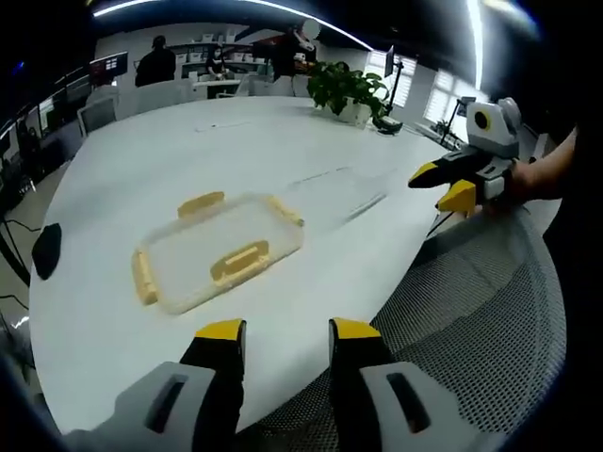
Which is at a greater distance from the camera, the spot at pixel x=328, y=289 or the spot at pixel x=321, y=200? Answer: spot at pixel x=321, y=200
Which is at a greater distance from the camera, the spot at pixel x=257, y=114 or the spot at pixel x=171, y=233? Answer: spot at pixel x=257, y=114
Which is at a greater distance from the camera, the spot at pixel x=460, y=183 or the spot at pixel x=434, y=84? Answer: spot at pixel x=434, y=84
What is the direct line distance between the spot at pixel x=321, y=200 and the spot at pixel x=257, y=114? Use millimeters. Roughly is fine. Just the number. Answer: 552
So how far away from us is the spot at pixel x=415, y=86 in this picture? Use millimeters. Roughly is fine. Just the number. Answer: 3554
